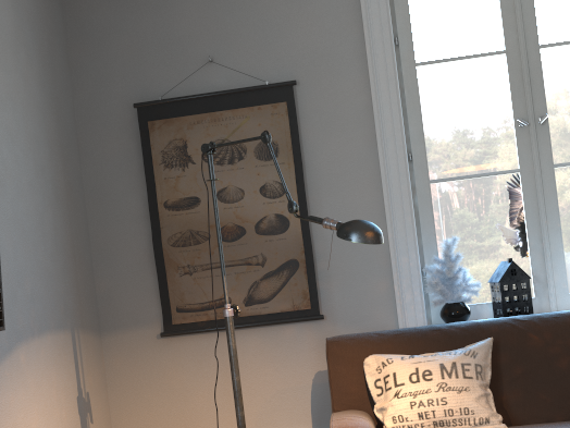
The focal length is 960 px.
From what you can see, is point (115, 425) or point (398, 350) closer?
point (398, 350)

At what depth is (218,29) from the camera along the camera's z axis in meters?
4.69

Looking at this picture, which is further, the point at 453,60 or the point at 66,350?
the point at 453,60

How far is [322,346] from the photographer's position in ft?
15.0

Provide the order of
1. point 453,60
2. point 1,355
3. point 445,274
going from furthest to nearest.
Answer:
1. point 453,60
2. point 445,274
3. point 1,355

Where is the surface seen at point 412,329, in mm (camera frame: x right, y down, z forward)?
(528, 478, 4011)

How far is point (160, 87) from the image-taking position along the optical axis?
470 centimetres

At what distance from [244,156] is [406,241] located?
0.86m

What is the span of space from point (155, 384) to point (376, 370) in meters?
1.28

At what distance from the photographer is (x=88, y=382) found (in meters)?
4.34

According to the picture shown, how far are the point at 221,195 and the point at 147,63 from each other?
744 millimetres

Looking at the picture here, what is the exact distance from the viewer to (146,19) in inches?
186

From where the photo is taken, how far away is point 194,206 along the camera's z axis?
15.2ft

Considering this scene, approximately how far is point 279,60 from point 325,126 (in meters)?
0.39

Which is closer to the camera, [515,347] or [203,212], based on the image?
[515,347]

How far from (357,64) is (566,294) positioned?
4.75 feet

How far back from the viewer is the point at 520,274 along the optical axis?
4.40 metres

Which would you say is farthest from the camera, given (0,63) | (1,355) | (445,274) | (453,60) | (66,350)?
(453,60)

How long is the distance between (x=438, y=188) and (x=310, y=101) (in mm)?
734

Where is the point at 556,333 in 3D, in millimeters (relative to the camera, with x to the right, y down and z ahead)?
(1083, 481, 3915)

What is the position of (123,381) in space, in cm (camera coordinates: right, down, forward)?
(-79, 82, 464)

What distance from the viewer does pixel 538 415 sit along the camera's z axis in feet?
12.6

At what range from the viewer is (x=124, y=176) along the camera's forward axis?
4.69 m
